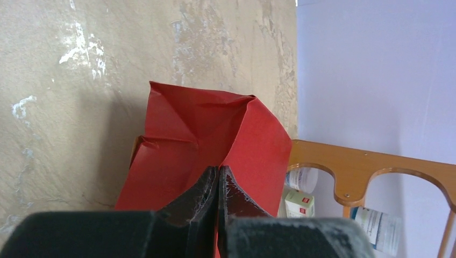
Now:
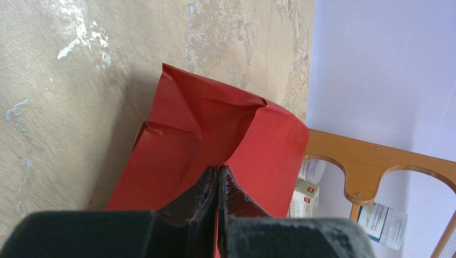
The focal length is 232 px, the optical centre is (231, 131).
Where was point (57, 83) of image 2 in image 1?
[58, 83]
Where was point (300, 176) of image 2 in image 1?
[293, 185]
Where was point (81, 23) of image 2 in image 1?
[80, 35]
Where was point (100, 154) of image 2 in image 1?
[93, 150]
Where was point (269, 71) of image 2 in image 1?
[255, 83]
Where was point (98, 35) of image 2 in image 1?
[95, 45]
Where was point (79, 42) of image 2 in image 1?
[78, 50]
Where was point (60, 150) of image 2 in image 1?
[57, 143]
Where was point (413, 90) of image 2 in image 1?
[394, 97]
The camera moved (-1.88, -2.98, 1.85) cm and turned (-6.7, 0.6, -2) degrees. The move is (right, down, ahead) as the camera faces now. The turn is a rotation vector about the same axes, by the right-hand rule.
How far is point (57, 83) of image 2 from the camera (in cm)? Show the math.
In image 1: (58, 83)
Lens distortion: small
Corrected for the turn = (58, 83) rotated by (6.7, -0.6, 2) degrees = (51, 47)
Shift in y = 47 - 83 = -36 px
Pixels from centre = 47 - 131 = -84 px
Depth = (focal length * move down - pixels from centre * move ahead) / shift = (232 * (-2.98) - (-84) * 1.85) / (-36) = (-691.36 - (-155.4)) / (-36) = -535.96 / (-36) = 14.9 cm
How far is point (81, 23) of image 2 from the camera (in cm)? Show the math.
In image 1: (80, 35)
Lens distortion: small
Corrected for the turn = (80, 35) rotated by (6.7, -0.6, 2) degrees = (71, -5)
Shift in y = -5 - 23 = -28 px
Pixels from centre = -5 - 131 = -136 px
Depth = (focal length * move down - pixels from centre * move ahead) / shift = (232 * (-2.98) - (-136) * 1.85) / (-28) = (-691.36 - (-251.6)) / (-28) = -439.76 / (-28) = 15.7 cm
